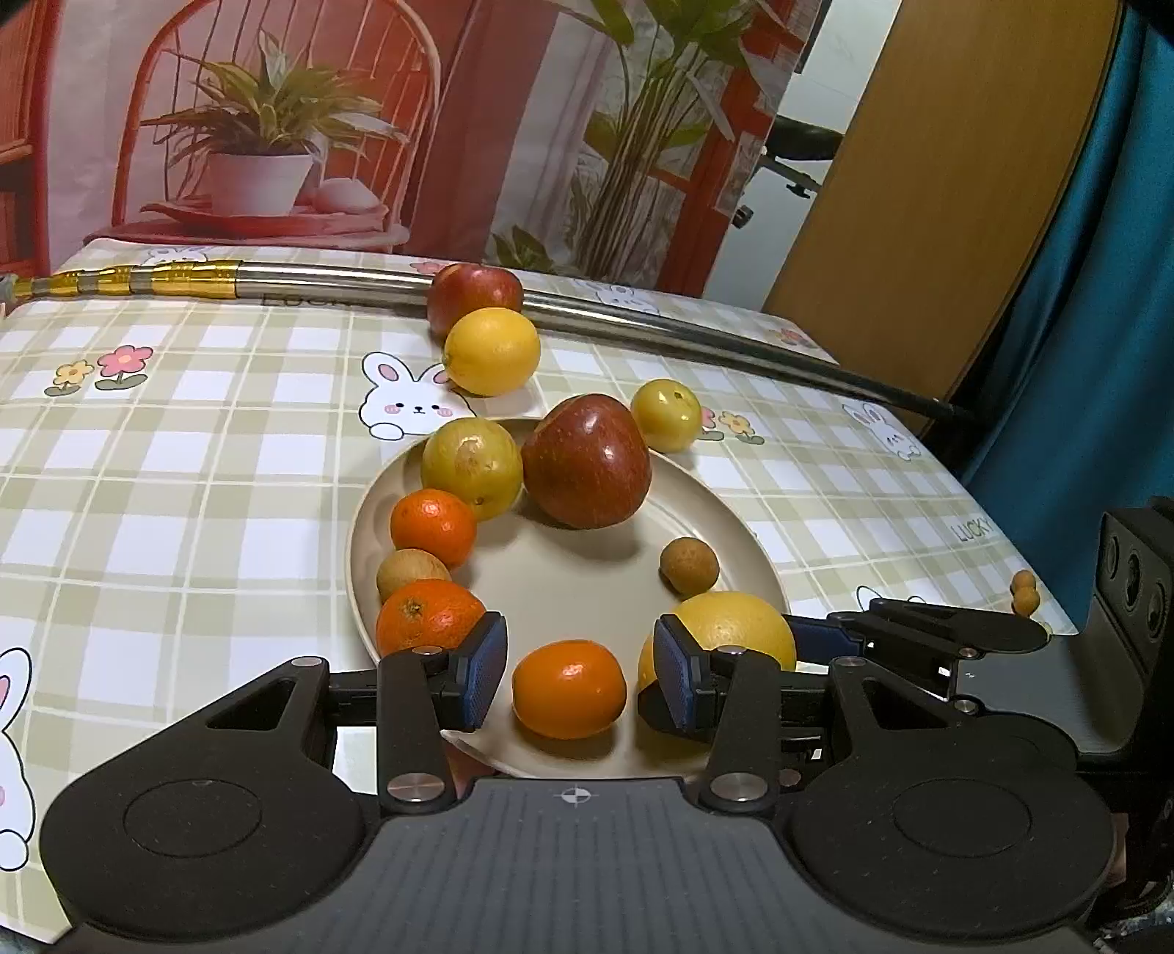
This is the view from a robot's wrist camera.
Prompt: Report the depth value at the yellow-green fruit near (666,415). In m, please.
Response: 0.332 m.

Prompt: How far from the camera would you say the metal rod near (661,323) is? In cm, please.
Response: 46.6 cm.

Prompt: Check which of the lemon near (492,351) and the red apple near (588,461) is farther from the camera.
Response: The lemon.

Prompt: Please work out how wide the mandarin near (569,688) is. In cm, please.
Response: 3.8 cm.

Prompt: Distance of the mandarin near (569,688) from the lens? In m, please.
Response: 0.165 m.

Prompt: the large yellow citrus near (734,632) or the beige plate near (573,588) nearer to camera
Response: The large yellow citrus.

